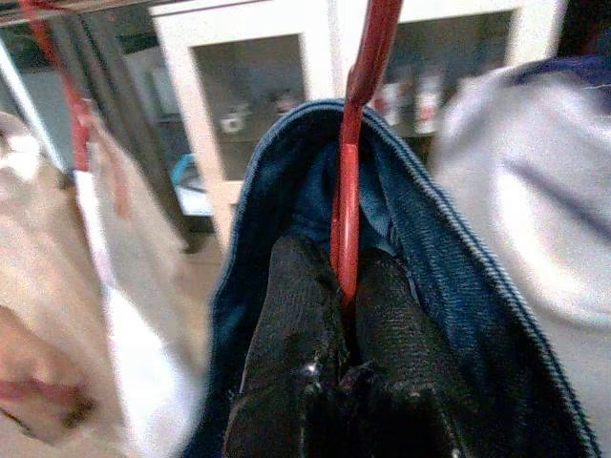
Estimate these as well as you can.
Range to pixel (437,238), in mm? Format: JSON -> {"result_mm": 83}
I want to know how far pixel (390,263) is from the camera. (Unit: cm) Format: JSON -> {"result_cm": 8.8}
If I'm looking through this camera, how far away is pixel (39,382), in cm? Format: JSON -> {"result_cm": 31.0}
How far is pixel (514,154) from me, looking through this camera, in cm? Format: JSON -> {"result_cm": 28.0}
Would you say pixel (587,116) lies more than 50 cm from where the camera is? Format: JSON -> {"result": false}
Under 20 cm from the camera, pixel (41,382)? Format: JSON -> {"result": false}
